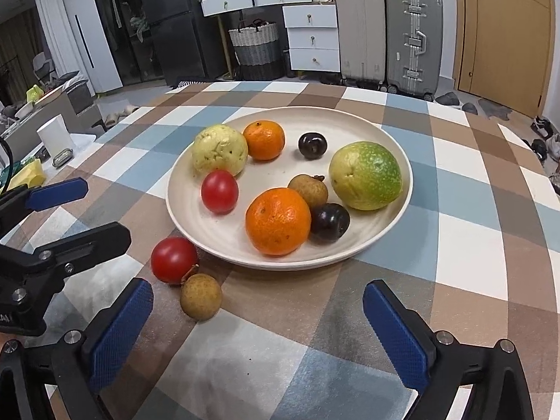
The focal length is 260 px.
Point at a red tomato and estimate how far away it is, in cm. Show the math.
Position in the image: (219, 191)
Edges: (219, 169), (219, 215)
Apparent span = 215 − 169 = 46 px
Real span ≈ 3.5 cm
Depth = focal length × real span / apparent span = 260 × 3.5 / 46 = 19.8 cm
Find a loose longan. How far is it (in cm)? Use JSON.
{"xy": [201, 296], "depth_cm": 13.4}
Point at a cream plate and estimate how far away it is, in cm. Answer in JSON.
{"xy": [351, 123], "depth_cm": 23.9}
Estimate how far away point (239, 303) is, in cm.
15.2
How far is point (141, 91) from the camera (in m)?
2.40
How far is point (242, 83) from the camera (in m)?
0.44
